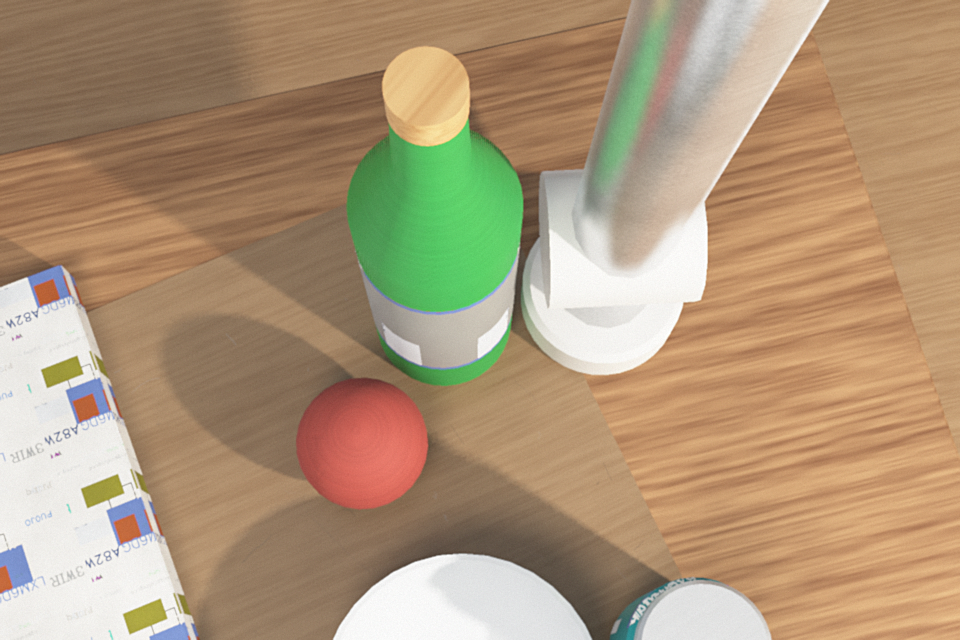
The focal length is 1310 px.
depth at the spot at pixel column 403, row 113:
44.8cm.
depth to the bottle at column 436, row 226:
52.1cm.
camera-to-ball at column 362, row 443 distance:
65.2cm.
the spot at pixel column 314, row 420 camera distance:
66.4cm.
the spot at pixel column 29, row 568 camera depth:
67.8cm.
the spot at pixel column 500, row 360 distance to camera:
73.5cm.
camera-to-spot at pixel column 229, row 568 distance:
70.3cm.
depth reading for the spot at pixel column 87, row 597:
67.4cm.
